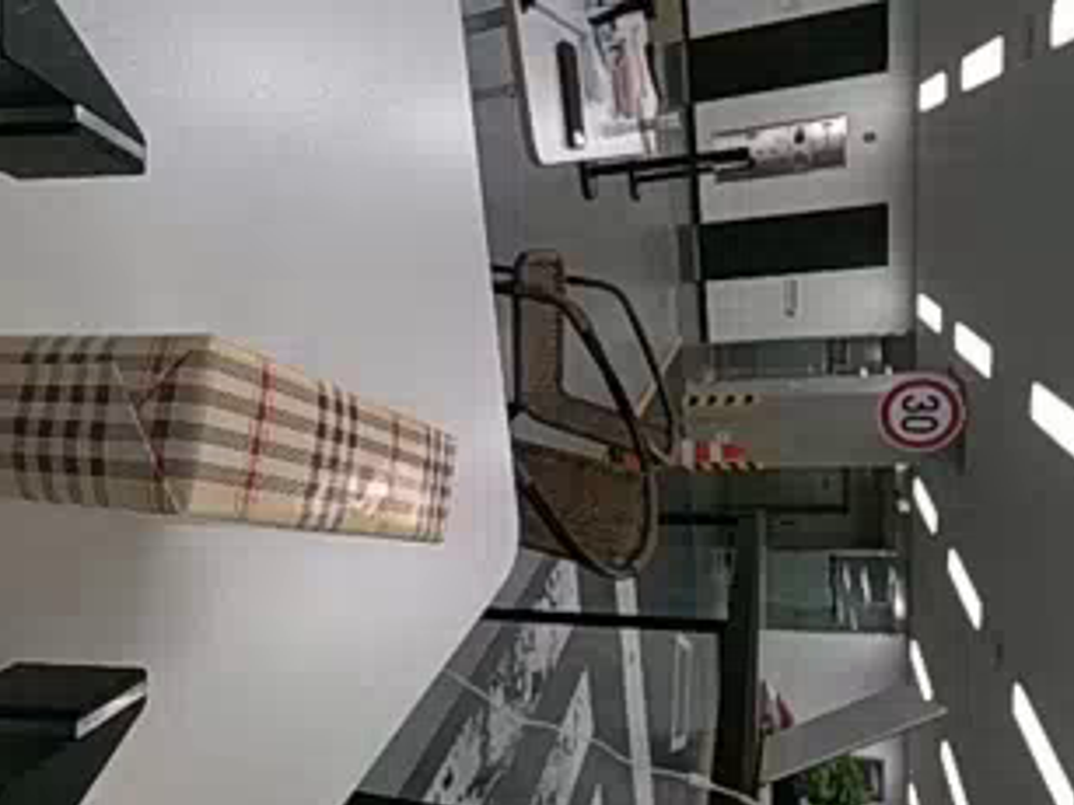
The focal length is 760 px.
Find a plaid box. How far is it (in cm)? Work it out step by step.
Pixel: (155, 425)
Edge pixels: (148, 513), (166, 339)
Size in the image = √((166 − 148)² + (513 − 339)²) = 175 px
Physical size ≈ 2.9 cm
Depth = focal length × physical size ÷ size in the image = 760 × 2.9 ÷ 175 = 12.6 cm
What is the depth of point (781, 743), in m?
1.17
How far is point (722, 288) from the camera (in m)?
9.53
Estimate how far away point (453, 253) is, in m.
0.49
